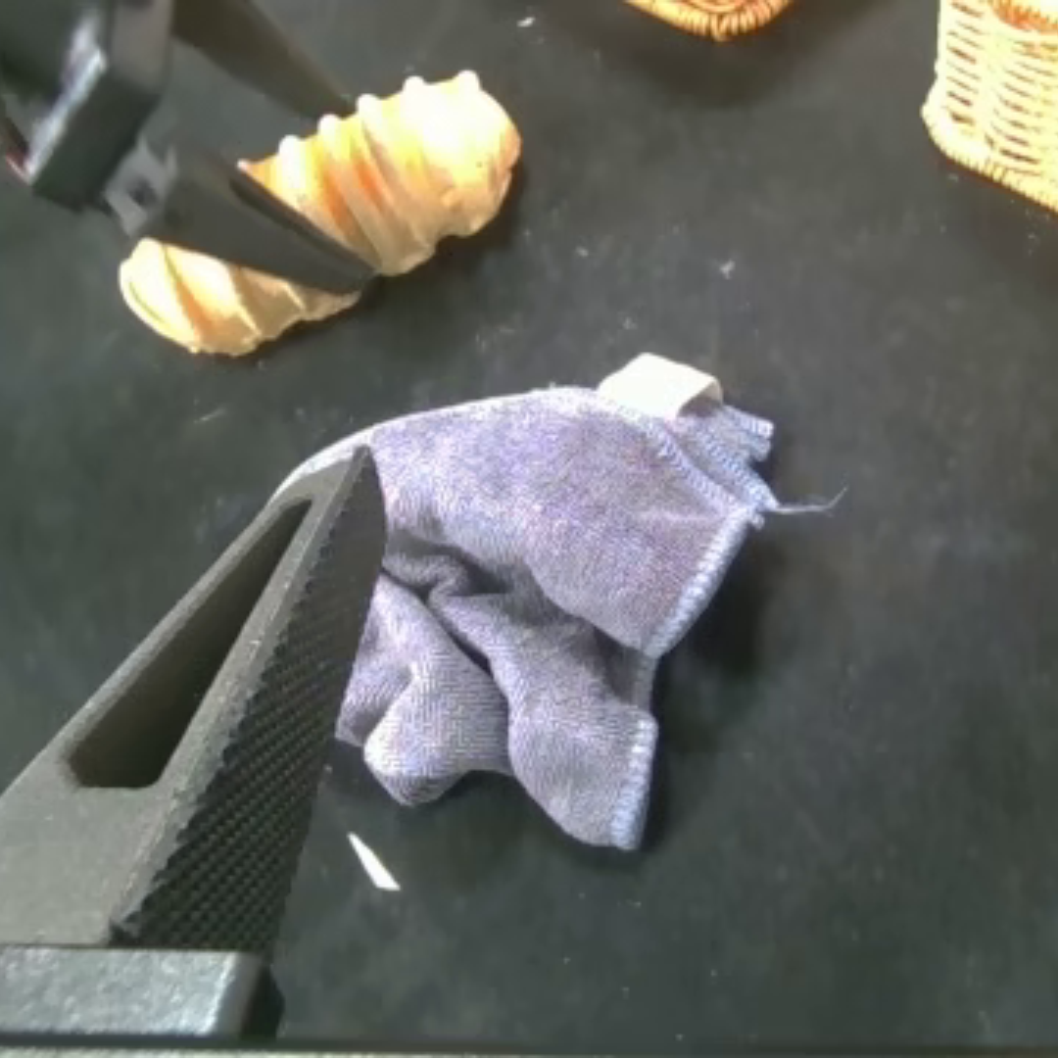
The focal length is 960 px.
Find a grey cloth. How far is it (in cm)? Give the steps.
Pixel: (577, 504)
Edges: (513, 773), (547, 392)
Apparent span = √((547 − 513)² + (773 − 392)²) = 383 px
Actual span ≈ 9.5 cm
Distance = focal length × actual span ÷ apparent span = 960 × 9.5 ÷ 383 = 23.8 cm
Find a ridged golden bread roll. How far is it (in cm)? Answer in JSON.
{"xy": [401, 171], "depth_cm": 31.6}
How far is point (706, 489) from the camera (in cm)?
24.4
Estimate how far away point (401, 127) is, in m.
0.320
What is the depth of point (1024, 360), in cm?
27.0
